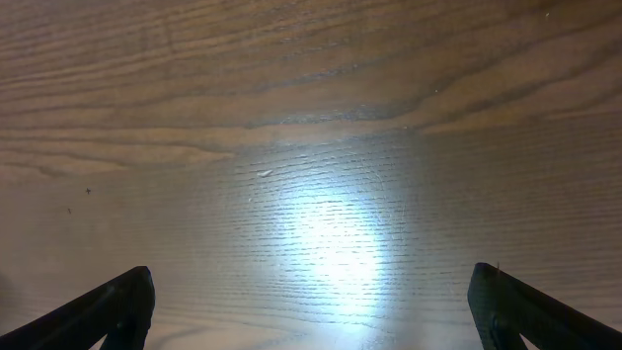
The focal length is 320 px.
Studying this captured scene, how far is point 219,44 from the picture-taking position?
0.744 feet

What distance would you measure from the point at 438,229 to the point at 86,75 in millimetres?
306

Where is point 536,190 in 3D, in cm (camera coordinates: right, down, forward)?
(15.2, 1.0, 21.5)

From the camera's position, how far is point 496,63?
19.4 cm

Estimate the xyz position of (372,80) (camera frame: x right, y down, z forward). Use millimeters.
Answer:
(41, -63, 213)

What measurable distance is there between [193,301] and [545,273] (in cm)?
30.9

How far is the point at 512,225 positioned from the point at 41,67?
39.2 centimetres

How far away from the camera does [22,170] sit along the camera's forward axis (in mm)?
311

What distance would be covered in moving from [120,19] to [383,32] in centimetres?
19.2

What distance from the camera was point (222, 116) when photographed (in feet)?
0.804

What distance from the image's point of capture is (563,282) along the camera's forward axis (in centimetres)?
23.3

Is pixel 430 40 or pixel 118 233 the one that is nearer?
pixel 430 40

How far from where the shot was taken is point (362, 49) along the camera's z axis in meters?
0.208

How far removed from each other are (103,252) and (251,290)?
163mm

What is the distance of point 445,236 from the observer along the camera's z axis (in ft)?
0.788

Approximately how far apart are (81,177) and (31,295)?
0.658 ft

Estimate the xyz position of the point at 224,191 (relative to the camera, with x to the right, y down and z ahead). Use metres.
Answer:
(-0.072, 0.014, 0.269)

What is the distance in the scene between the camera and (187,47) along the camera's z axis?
232mm

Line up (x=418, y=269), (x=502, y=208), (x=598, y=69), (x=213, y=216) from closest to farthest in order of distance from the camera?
(x=598, y=69)
(x=502, y=208)
(x=418, y=269)
(x=213, y=216)

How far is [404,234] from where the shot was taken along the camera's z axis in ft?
0.809

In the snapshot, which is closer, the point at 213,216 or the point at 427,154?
the point at 427,154

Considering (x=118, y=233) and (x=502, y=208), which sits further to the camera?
(x=118, y=233)

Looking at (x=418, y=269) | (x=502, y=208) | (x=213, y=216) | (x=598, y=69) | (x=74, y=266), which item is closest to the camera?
(x=598, y=69)
